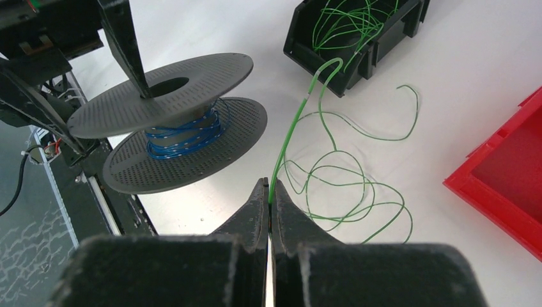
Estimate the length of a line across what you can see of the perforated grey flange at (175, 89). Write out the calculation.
True span ≈ 18.0 cm
Edges: (70, 131), (251, 59)
Span in pixels = √((251 − 70)² + (131 − 59)²) = 195 px
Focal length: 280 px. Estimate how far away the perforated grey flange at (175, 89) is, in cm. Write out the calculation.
Distance = focal length × true span ÷ span in pixels = 280 × 18.0 ÷ 195 = 25.8 cm
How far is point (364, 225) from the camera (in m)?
0.34
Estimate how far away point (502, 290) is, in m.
0.28
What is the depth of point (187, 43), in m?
0.52
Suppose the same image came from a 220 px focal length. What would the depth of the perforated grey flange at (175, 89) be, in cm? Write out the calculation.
Distance = focal length × true span ÷ span in pixels = 220 × 18.0 ÷ 195 = 20.3 cm
